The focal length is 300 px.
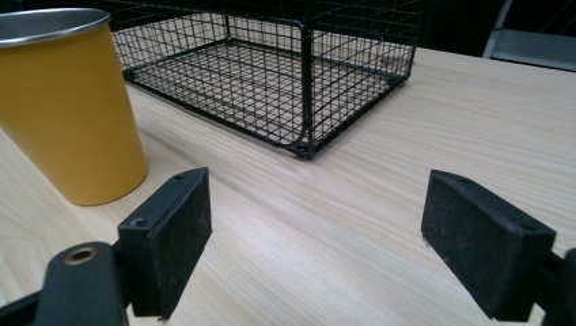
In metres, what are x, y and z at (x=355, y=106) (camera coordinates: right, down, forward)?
(0.068, -0.057, 0.295)

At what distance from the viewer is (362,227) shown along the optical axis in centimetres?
18.5

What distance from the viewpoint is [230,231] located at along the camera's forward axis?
18.5 cm

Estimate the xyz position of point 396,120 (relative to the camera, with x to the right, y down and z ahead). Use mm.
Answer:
(106, -43, 287)

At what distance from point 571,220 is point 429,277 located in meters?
0.11

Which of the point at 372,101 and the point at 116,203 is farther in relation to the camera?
the point at 372,101

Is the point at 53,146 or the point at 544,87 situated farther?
the point at 544,87

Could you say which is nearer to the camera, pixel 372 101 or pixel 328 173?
pixel 328 173

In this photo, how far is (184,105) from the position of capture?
0.31 metres

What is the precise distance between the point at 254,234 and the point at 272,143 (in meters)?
0.09

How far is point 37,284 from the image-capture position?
0.16 m

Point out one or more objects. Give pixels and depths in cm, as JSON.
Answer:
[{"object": "cup", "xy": [67, 107], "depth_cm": 16.1}]

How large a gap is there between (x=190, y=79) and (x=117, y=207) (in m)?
0.22

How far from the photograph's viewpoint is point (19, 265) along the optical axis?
17.1cm

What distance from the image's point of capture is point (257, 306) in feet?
0.48

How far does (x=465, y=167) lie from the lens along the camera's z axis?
227mm

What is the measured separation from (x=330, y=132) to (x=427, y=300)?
0.473 ft

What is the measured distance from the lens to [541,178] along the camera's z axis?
0.21 metres
